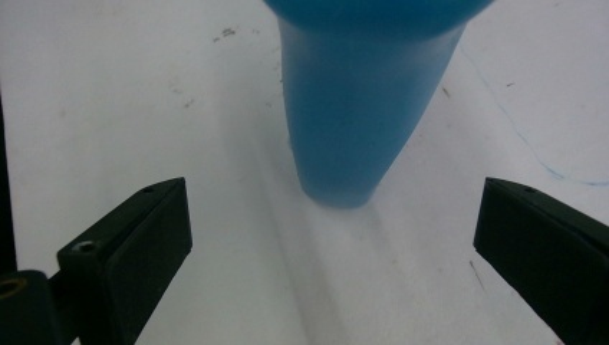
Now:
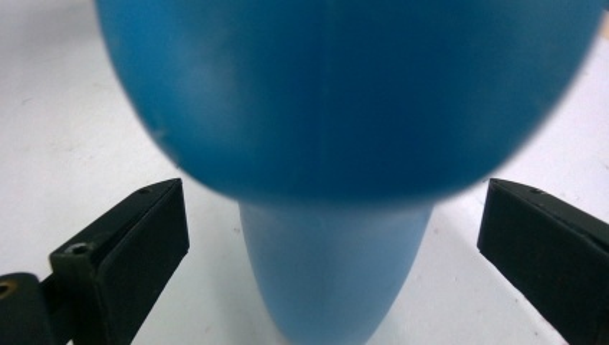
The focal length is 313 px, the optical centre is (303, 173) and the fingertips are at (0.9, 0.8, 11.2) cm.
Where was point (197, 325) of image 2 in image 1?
[233, 176]
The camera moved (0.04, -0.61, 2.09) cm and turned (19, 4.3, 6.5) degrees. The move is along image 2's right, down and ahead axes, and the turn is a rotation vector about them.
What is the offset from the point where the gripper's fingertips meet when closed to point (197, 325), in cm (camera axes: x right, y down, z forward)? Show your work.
In image 1: (233, 176)
Lens distortion: small
Without the rotation = (233, 176) rotated by (-19, -4.3, -6.5) degrees = (209, 296)
Shift in y = 296 - 325 = -29 px
Pixels from centre = 296 - 173 = 123 px
Depth = (focal length * move down - pixels from centre * move ahead) / shift = (313 * (-0.61) - 123 * 2.09) / (-29) = (-190.93 - 257.07) / (-29) = -448 / (-29) = 15.4 cm
Right of the camera = (x - centre x) * depth / focal length = (197 - 303) * 15.4 / 313 = -5.2 cm
Down from the camera = (y - centre y) * depth / focal length = (325 - 173) * 15.4 / 313 = 7.5 cm
Offset = (right, down, depth) - fingertips = (-5.2, 7.5, 15.4) - (0.9, 0.8, 11.2) = (-6.1, 6.7, 4.2) cm
If I closed now, would that point be between the fingertips? no
